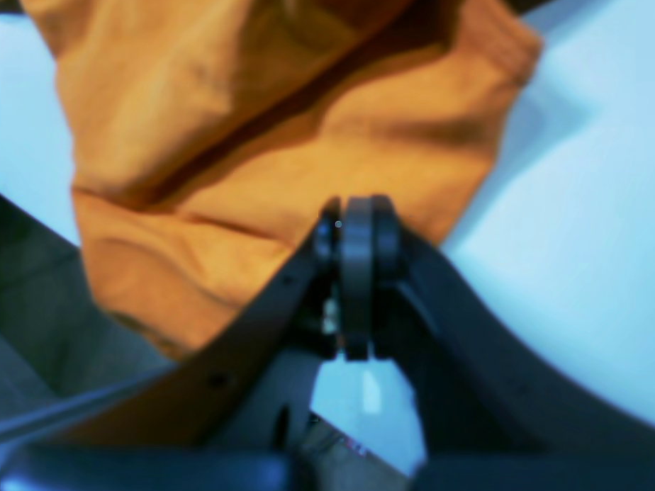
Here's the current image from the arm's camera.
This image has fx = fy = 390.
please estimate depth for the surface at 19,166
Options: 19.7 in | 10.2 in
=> 10.2 in
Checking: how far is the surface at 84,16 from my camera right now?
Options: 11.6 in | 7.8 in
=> 7.8 in
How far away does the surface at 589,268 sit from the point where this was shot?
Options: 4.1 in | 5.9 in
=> 4.1 in
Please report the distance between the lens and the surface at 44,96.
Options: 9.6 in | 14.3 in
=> 9.6 in
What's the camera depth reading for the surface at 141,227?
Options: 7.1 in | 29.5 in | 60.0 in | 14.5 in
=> 7.1 in
